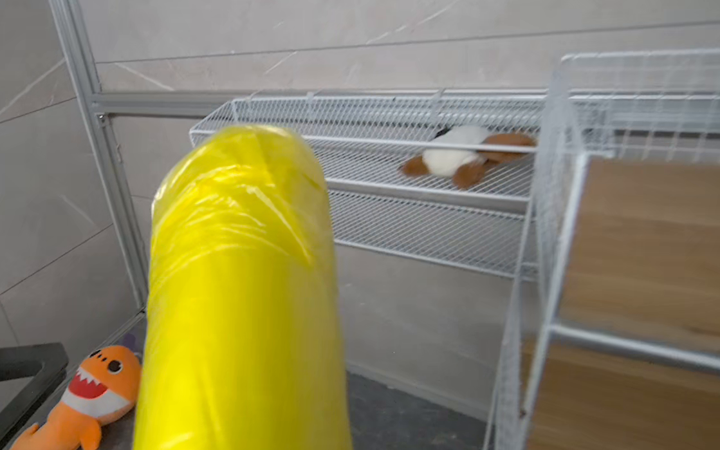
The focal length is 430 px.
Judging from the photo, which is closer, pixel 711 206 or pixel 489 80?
pixel 711 206

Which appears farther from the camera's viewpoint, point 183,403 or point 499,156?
point 499,156

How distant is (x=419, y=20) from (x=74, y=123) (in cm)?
62.7

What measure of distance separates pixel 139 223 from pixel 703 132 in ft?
2.785

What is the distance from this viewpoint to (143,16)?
62.9cm

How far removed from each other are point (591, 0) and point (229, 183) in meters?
0.459

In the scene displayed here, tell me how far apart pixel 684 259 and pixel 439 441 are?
18.39 inches

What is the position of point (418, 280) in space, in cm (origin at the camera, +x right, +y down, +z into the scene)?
(7.2, 7.3, 64.5)

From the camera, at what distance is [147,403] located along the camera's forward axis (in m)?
0.079

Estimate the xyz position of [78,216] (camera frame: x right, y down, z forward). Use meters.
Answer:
(-0.551, -0.016, 0.742)

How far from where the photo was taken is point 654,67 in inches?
18.61

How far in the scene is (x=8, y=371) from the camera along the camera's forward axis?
0.221 m

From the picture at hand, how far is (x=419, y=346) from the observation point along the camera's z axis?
691 mm

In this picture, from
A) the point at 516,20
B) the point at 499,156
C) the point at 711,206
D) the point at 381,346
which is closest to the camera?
the point at 711,206

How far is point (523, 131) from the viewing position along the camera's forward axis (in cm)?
49.1

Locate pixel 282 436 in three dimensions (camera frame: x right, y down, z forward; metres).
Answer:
(-0.014, 0.035, 0.076)

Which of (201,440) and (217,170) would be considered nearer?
(201,440)

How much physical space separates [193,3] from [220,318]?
25.04 inches

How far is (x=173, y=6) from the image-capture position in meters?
0.605

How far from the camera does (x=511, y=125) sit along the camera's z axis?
19.29 inches

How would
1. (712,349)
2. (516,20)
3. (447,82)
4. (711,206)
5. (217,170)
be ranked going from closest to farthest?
1. (217,170)
2. (712,349)
3. (711,206)
4. (516,20)
5. (447,82)

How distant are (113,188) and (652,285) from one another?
0.846m

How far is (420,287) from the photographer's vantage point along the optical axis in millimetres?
650
